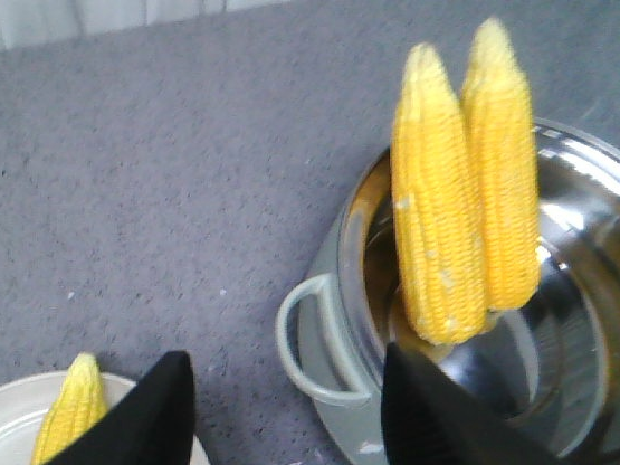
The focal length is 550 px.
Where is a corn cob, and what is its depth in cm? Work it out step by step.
Position in the image: (496, 89)
Opposite edges: (474, 167), (535, 159)
Apparent span = √((535 − 474)² + (167 − 159)²) = 62 px
True span ≈ 3.8 cm
Depth = focal length × true span / apparent span = 550 × 3.8 / 62 = 33.7 cm
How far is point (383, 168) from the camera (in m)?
0.34
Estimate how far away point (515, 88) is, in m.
0.32
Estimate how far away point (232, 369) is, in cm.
39.7
